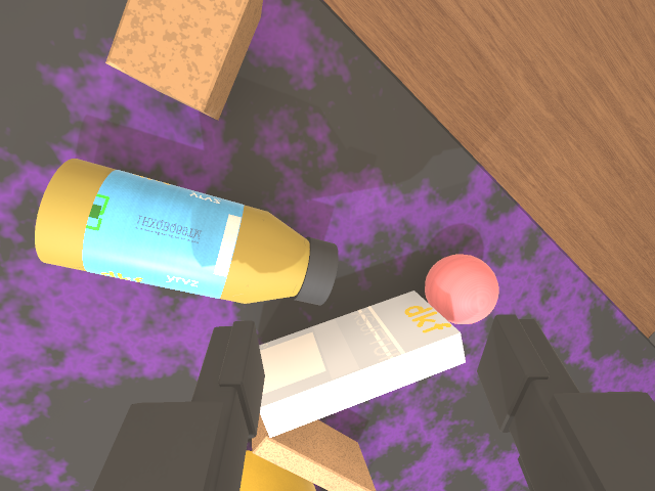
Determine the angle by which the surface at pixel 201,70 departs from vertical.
90 degrees
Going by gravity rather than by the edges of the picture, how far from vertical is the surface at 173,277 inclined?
60 degrees
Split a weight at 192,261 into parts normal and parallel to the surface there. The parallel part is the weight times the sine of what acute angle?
3 degrees
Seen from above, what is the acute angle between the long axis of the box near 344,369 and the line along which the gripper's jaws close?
14 degrees
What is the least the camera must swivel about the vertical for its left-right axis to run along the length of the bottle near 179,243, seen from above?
18 degrees
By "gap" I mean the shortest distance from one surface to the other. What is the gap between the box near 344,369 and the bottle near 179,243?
2.3 cm
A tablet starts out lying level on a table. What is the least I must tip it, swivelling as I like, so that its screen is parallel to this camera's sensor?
20 degrees
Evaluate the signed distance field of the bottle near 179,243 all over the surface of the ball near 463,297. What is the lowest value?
5.6 cm
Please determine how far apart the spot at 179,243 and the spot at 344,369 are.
8.8 cm
